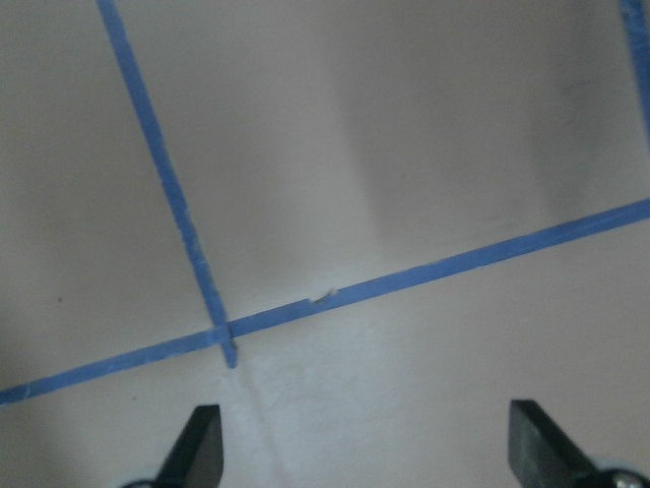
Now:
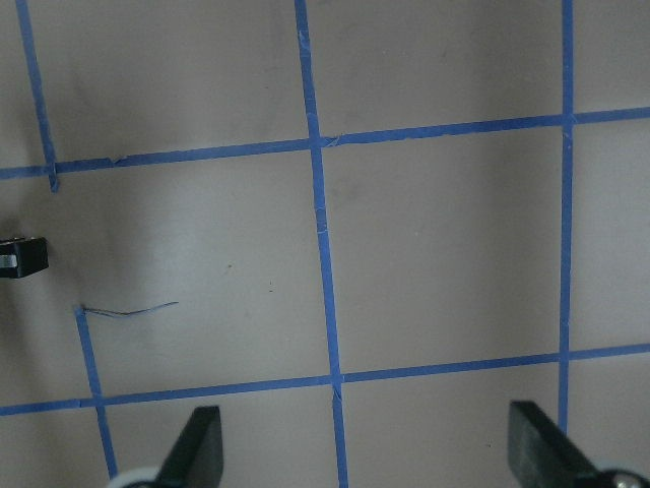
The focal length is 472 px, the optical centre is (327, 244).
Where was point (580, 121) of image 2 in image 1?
out of view
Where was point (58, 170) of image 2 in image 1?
[233, 332]
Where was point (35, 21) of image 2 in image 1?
[158, 111]
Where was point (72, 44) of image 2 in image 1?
[222, 132]
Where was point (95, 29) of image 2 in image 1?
[254, 99]
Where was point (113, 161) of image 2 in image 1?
[315, 302]
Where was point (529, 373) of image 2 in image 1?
out of view
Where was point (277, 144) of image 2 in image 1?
[597, 218]
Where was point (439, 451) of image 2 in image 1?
out of view
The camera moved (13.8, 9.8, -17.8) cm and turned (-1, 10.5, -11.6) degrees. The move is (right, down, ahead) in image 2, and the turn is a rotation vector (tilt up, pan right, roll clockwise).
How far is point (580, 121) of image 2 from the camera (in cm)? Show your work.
Match in image 1: out of view, so can't triangulate
Estimated depth ≈ 44.4 cm
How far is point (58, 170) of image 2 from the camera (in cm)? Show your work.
Match in image 1: (233, 332)
Lens distortion: small
With the camera's turn undone = (233, 332) rotated by (1, -10.5, 11.6) degrees = (123, 298)
Disparity in y = 298 - 170 = 128 px
Pixels from centre = 298 - 244 = 54 px
Depth = (focal length * move down - pixels from centre * move ahead) / disparity = (472 * 9.8 - 54 * (-17.8)) / 128 = (4625.6 - (-961.2)) / 128 = 5586.8 / 128 = 43.6 cm
